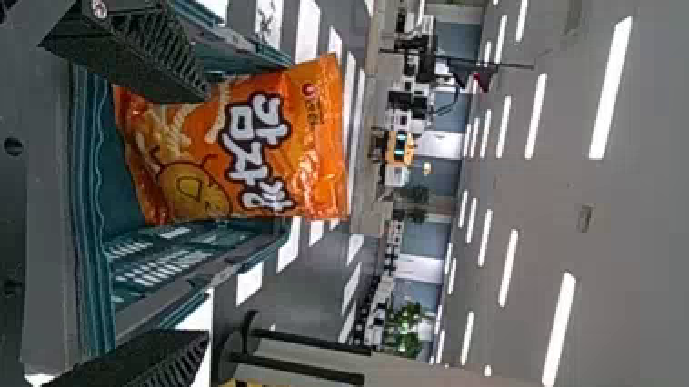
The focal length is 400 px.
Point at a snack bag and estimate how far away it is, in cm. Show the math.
Pixel: (237, 155)
Edge pixels: (126, 152), (341, 135)
Size in the image = √((341 - 126)² + (152 - 135)²) = 216 px
True size ≈ 21.7 cm
Distance = focal length × true size / size in the image = 400 × 21.7 / 216 = 40.2 cm
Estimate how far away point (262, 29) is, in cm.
234.6
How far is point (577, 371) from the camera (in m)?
3.49
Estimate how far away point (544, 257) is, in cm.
474.0
